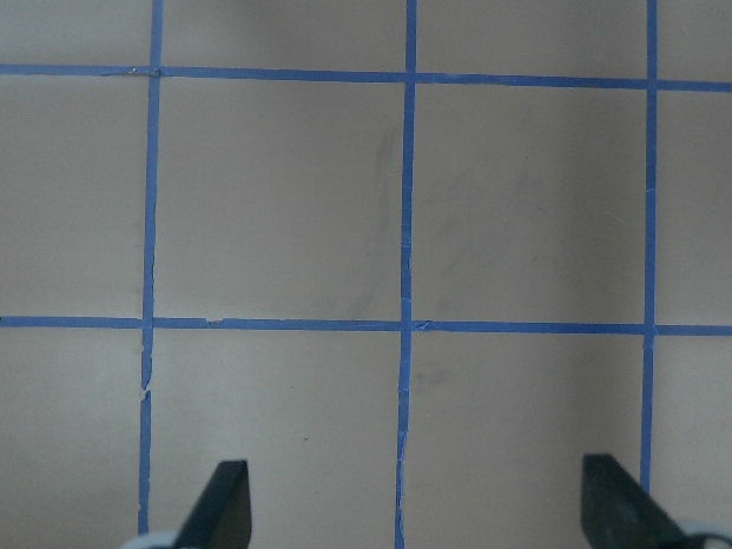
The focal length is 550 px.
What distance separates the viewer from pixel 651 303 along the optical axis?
0.53m

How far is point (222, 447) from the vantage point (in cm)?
52.0

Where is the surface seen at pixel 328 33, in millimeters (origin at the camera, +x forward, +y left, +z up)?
(520, 36, 229)

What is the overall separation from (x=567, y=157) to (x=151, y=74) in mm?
404

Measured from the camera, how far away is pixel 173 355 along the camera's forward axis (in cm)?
51.8

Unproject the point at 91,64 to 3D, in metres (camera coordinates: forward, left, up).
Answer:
(0.515, 0.259, 0.198)

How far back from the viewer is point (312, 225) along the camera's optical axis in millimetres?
521

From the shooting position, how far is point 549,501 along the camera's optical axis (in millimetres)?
527

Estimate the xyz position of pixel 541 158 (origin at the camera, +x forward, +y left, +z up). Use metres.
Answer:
(0.526, -0.169, 0.112)

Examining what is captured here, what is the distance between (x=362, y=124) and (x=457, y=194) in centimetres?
11.3

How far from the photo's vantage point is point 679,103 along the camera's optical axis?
52.8 cm

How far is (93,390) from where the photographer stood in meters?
0.52

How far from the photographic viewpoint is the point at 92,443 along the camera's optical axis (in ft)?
1.69

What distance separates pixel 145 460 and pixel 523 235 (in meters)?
0.42

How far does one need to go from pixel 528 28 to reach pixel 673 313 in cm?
31.0

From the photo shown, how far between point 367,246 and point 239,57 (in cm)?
21.6

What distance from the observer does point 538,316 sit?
1.727 ft

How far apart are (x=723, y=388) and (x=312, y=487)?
0.41 meters
